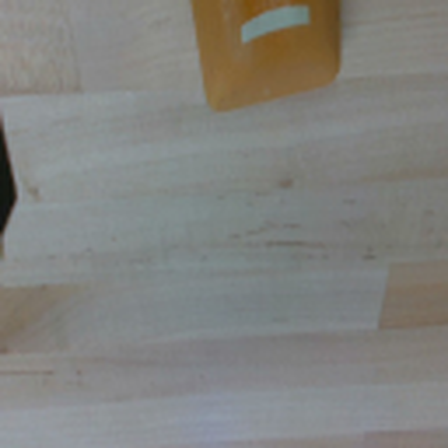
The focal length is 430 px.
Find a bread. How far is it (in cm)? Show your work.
Position in the image: (267, 47)
Edges: (201, 56), (337, 56)
Span in pixels = 337 - 201 = 136 px
True span ≈ 4.4 cm
Distance from the camera = focal length * true span / span in pixels = 430 * 4.4 / 136 = 13.9 cm
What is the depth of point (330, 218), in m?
0.195
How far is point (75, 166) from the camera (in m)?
0.179
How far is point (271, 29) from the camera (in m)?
0.131
